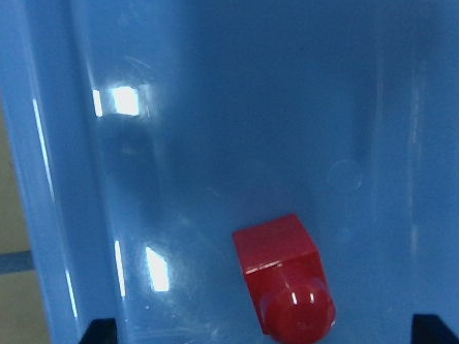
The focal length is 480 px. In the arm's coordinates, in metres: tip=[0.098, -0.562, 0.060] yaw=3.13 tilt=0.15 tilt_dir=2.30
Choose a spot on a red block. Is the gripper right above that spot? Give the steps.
Red block: pixel (277, 251)
Where the gripper would land: (251, 293)
Offset right in the image ≈ 0.012 m
Offset up in the image ≈ 0.011 m
Image right, in the arm's axes = (cos(yaw), sin(yaw)) = (cos(3.13), sin(3.13)) = (-1.000, 0.012)
Image up, in the arm's axes = (-sin(yaw), cos(yaw)) = (-0.012, -1.000)
Move = offset right * image right + offset up * image up = 0.012 * (-1.000, 0.012) + 0.011 * (-0.012, -1.000) = (-0.012, -0.011) m
Goal = tip + move = (0.098, -0.562) + (-0.012, -0.011) = (0.086, -0.573) m
Length of the move = sqrt((-0.012)^2 + (-0.011)^2) = 0.016 m
Lined up (within 0.02 m)? 0.016 < 0.02, so yes
